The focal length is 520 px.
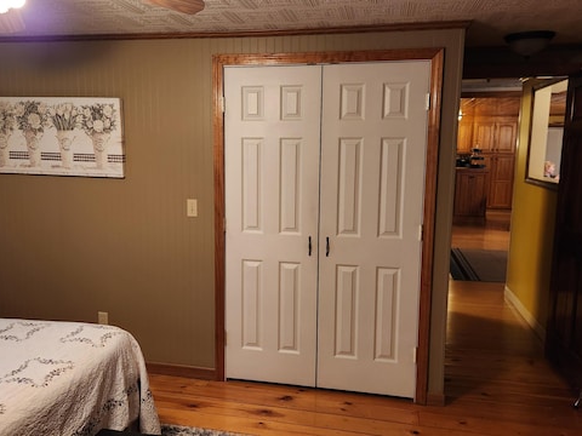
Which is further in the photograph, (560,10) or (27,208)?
(27,208)

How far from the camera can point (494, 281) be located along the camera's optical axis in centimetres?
604

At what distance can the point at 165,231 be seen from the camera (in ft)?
10.8

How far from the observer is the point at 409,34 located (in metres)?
2.88

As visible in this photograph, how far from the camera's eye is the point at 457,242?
823 cm

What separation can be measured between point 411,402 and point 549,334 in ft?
4.37

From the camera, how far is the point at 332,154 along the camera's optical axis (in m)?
3.05

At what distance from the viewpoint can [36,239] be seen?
3.43 m

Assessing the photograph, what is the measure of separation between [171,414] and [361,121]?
1997mm

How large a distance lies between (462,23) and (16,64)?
2.72 m

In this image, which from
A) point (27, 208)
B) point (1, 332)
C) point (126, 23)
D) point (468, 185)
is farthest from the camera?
point (468, 185)

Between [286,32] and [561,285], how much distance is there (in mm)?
2474

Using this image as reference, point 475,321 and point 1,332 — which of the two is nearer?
point 1,332

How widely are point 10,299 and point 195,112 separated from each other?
6.13 feet

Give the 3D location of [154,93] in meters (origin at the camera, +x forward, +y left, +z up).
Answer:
(3.18, 0.84, 0.77)

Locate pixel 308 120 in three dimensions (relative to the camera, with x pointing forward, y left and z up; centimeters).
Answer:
(304, -10, 57)

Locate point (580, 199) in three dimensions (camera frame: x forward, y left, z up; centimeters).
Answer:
(335, -181, 12)

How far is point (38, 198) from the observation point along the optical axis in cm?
339

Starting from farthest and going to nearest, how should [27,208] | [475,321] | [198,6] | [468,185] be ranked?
[468,185] > [475,321] > [27,208] > [198,6]

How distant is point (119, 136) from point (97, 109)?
0.22 m

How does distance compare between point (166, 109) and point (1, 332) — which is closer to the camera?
point (1, 332)

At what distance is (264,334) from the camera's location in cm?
329

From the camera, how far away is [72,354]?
2.09 meters
